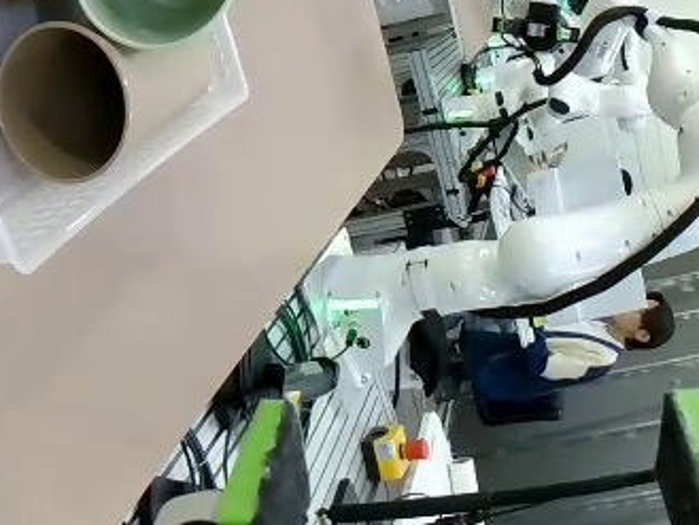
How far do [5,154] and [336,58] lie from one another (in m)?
0.649

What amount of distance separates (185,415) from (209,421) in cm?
29.8

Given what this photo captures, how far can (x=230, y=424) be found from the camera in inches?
33.81

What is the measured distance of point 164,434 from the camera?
516 millimetres

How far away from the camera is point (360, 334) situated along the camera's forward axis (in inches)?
47.24

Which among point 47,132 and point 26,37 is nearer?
point 26,37

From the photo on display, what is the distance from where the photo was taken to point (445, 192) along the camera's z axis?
8.739 ft

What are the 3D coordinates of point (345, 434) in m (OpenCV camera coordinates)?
(-0.011, 0.272, 1.199)

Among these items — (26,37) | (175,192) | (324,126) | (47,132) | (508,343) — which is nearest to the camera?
(26,37)

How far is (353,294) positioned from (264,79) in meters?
0.501

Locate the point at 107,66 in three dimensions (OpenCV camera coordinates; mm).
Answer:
(-153, -117, 452)

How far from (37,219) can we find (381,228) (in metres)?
2.435

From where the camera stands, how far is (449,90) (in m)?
2.794

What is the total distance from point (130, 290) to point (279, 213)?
269 millimetres

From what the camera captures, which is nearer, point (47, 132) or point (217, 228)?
point (47, 132)

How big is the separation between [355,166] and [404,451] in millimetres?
533

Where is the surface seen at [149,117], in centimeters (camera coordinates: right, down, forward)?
(-11.1, -7.7, 40.8)

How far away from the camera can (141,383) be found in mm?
500

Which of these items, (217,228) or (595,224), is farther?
(595,224)

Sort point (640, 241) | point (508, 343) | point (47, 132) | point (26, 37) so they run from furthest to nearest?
point (508, 343)
point (640, 241)
point (47, 132)
point (26, 37)

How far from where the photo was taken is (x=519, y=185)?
298.5cm

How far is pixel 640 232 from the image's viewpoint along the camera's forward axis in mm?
1033

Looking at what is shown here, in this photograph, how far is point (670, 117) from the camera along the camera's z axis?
115.5 cm
